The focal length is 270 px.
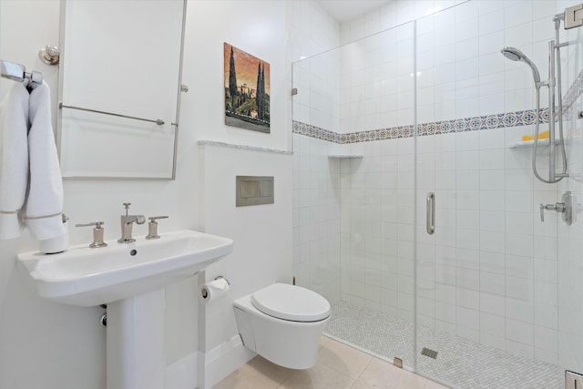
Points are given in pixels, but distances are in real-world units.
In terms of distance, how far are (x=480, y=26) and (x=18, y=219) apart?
8.07ft

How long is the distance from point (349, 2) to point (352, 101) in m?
0.89

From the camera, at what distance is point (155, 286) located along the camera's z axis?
1.02 meters

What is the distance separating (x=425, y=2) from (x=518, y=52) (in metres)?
1.02

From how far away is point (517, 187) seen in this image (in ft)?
5.25

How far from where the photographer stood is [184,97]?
4.80 ft

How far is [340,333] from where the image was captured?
1994 millimetres

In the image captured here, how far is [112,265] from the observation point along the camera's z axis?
111 cm

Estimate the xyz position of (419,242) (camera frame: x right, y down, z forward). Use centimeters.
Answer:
(86, 32, 183)

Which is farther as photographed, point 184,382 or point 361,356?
point 361,356

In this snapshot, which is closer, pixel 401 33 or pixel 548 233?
pixel 548 233

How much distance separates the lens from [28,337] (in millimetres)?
1020

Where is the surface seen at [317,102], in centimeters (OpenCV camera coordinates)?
(22, -77, 228)

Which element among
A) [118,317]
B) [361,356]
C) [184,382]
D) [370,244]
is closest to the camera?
[118,317]

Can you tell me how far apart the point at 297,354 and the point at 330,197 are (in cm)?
123

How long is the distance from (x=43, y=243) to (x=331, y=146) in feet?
6.27

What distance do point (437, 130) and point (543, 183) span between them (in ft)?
2.08

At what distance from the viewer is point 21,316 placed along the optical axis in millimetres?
1006

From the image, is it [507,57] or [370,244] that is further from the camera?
[370,244]

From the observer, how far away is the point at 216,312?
1539 millimetres

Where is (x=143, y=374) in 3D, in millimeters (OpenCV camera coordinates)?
(-573, 698, 1059)

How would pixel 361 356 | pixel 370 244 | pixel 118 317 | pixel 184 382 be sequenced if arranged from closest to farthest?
pixel 118 317 < pixel 184 382 < pixel 361 356 < pixel 370 244

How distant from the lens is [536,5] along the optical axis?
5.22 feet
